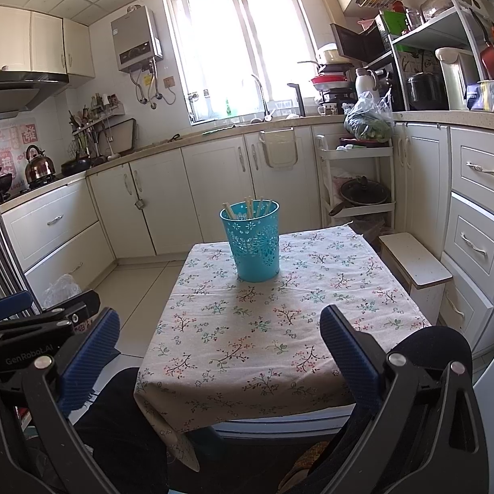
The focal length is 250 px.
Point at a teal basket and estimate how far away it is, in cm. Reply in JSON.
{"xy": [252, 238], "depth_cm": 50.4}
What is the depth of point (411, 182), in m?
0.801
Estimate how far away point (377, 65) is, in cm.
96.0
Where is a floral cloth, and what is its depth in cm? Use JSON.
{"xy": [234, 349], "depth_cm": 37.9}
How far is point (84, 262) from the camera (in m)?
1.467
